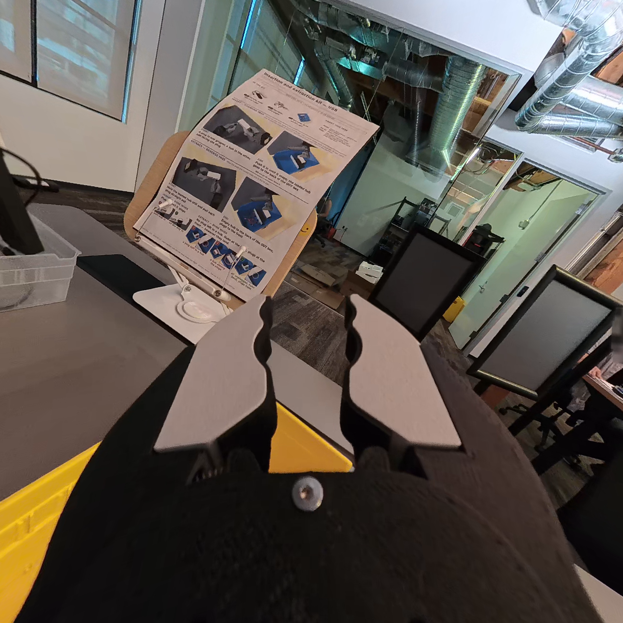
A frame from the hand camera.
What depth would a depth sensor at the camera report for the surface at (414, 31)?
about 2.08 m
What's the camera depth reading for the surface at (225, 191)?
about 0.47 m
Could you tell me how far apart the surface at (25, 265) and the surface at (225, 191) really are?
about 0.31 m
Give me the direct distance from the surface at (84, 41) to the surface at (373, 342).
about 3.69 m
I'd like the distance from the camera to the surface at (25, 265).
about 0.38 m
